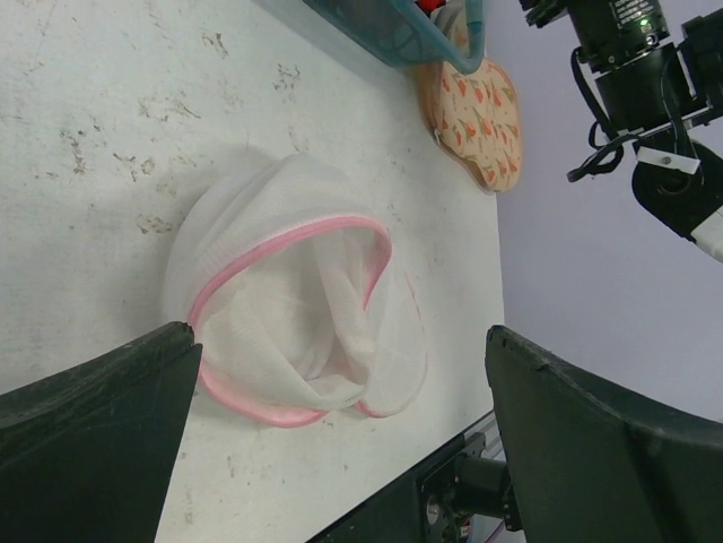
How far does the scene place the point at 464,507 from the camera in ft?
1.832

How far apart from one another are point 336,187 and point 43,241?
0.144 meters

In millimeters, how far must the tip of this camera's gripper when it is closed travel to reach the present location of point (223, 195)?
149

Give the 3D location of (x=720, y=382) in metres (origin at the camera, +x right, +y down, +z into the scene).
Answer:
(0.506, 0.157, 0.686)

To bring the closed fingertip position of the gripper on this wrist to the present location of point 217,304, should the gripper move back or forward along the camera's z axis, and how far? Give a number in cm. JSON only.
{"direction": "forward", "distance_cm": 6.2}

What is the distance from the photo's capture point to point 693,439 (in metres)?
0.063

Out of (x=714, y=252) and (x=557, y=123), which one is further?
(x=557, y=123)

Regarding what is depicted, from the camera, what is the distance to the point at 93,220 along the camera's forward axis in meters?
0.241

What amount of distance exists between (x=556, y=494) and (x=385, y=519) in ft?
1.315

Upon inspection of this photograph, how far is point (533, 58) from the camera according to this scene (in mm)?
831

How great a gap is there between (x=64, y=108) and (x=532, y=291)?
2.426 ft

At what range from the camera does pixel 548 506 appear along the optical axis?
99mm

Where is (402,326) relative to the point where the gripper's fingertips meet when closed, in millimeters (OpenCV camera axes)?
(48, 36, 341)

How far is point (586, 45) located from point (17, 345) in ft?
1.362

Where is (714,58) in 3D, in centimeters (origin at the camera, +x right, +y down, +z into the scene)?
(24.4, -14.7, 33.8)

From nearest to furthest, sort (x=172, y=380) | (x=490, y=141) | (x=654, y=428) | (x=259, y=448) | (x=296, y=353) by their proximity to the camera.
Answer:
(x=654, y=428) < (x=172, y=380) < (x=259, y=448) < (x=296, y=353) < (x=490, y=141)

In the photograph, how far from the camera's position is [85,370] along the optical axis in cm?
10.1

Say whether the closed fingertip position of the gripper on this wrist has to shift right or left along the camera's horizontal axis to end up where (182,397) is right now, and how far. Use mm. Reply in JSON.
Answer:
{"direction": "left", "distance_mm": 43}

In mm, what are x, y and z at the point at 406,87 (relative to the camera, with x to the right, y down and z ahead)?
(50, -206, 551)

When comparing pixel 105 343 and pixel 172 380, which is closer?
pixel 172 380

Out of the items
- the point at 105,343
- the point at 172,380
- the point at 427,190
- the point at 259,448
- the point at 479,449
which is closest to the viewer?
the point at 172,380

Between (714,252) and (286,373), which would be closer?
(286,373)

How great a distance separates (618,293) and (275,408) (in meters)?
0.651

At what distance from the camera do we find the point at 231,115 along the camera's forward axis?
32.5cm

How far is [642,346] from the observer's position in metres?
0.738

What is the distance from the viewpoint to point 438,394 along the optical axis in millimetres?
567

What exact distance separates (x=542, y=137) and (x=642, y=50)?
475mm
